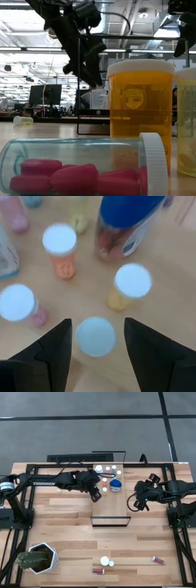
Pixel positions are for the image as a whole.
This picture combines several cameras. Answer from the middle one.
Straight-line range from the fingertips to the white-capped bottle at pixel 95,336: 0.009 m.
